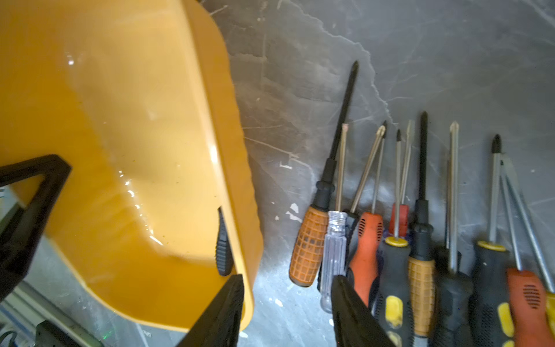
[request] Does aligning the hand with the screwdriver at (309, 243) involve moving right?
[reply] yep
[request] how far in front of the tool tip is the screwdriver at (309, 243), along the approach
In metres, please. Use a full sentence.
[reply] In the pointing direction, the distance still to close between the jaws and the screwdriver at (309, 243) is 0.061 meters.
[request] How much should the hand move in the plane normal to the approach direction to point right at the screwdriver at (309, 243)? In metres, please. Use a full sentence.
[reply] To center the screwdriver at (309, 243) on the tool axis, the gripper moves 0.022 meters right and 0.035 meters down.
